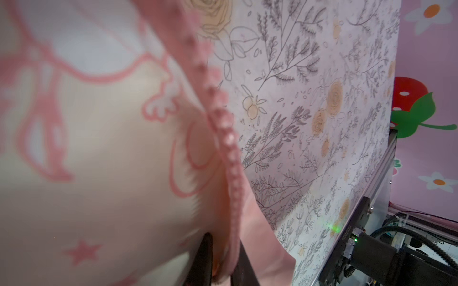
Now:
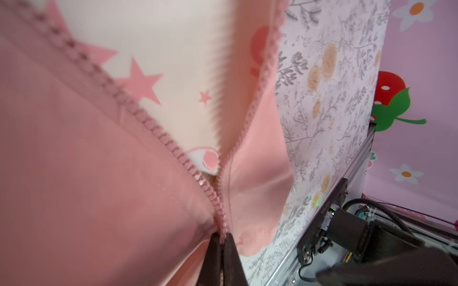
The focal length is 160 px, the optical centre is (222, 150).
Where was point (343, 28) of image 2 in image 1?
[346, 62]
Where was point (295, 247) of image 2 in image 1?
[317, 280]
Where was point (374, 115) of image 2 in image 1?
[394, 122]
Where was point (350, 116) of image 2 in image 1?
[365, 137]
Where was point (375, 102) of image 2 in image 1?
[394, 109]
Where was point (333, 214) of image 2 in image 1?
[355, 240]
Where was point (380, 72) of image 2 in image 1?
[396, 79]
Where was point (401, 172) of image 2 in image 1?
[433, 180]
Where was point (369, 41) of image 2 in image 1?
[379, 58]
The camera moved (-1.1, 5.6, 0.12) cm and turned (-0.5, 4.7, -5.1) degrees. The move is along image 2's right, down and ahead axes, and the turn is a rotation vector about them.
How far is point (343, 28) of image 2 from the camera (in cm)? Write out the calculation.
In image 1: (346, 62)
Lens distortion: small, but non-square pixels can throw off triangulation
Depth ≈ 20.1 cm
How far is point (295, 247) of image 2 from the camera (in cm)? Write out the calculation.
In image 1: (317, 280)
Lens distortion: small, but non-square pixels can throw off triangulation
Depth ≈ 28.8 cm
